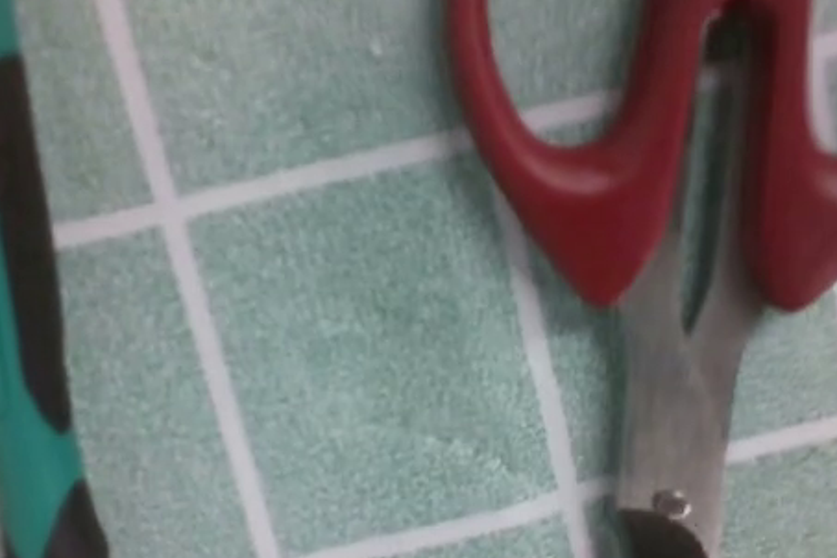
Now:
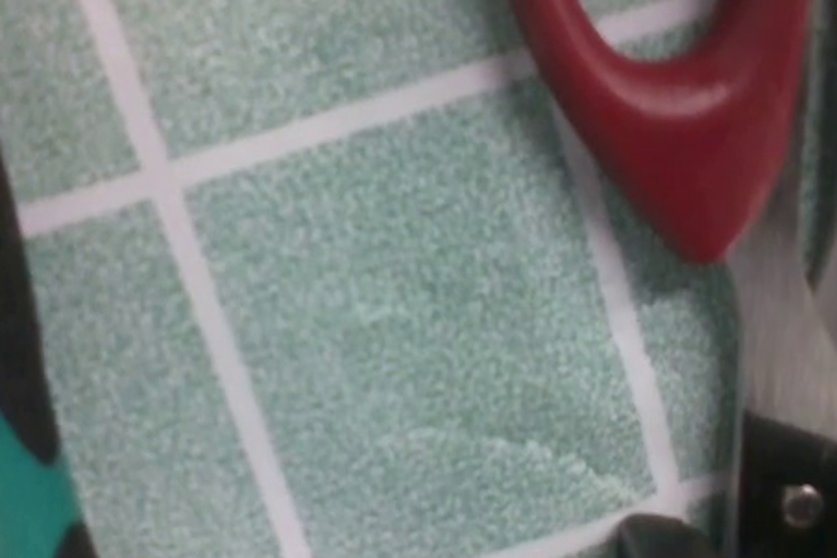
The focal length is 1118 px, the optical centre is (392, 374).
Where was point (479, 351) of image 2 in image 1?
[418, 365]
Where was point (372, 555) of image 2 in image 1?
[320, 524]
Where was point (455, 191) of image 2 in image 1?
[406, 235]
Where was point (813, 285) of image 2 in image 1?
[688, 330]
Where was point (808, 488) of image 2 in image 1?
[679, 495]
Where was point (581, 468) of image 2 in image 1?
[495, 464]
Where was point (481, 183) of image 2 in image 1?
[427, 231]
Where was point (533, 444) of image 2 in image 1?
[457, 442]
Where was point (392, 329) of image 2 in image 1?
[348, 342]
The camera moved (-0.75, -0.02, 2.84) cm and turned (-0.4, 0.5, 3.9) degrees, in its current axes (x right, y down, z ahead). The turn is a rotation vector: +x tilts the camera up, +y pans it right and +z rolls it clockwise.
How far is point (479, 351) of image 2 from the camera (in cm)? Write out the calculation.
Match in image 1: (418, 365)
Lens distortion: small
Corrected for the turn = (418, 365) rotated by (0.4, -0.5, -3.9) degrees = (407, 356)
Shift in x = 407 - 479 = -72 px
Pixels from centre = 407 - 392 = 15 px
Depth = (focal length · move right - pixels from centre · move ahead) / shift = (1118 · (-0.75) - 15 · 2.84) / (-72) = (-838.5 - 42.6) / (-72) = -881.1 / (-72) = 12.2 cm
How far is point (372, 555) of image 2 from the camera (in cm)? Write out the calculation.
Match in image 1: (320, 524)
Lens distortion: small
Corrected for the turn = (320, 524) rotated by (0.4, -0.5, -3.9) degrees = (320, 521)
Shift in x = 320 - 372 = -52 px
Pixels from centre = 320 - 392 = -72 px
Depth = (focal length · move right - pixels from centre · move ahead) / shift = (1118 · (-0.75) - (-72) · 2.84) / (-52) = (-838.5 - (-204.48)) / (-52) = -634.02 / (-52) = 12.2 cm
